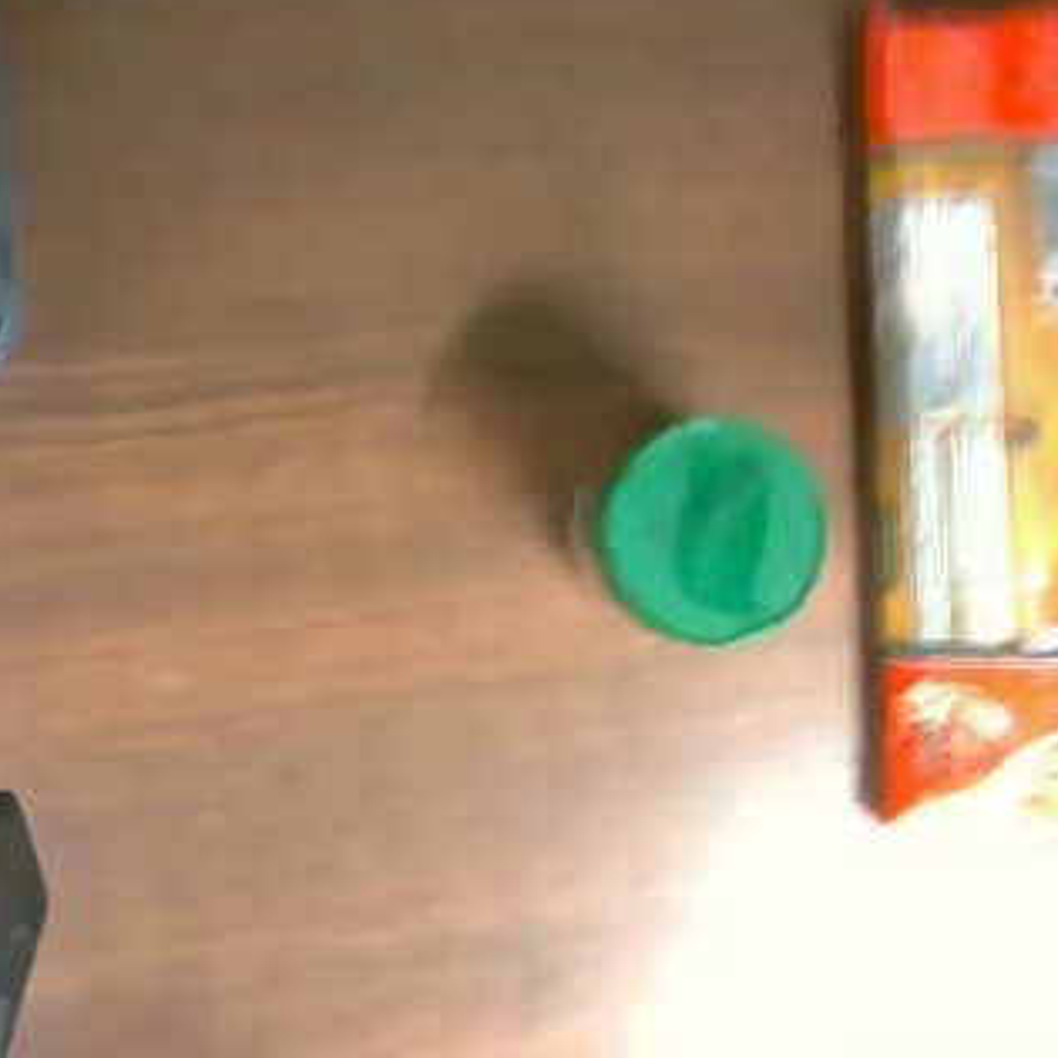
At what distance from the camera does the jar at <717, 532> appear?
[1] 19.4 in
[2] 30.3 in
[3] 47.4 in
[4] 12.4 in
[4]

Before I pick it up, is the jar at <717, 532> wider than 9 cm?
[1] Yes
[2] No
[2]

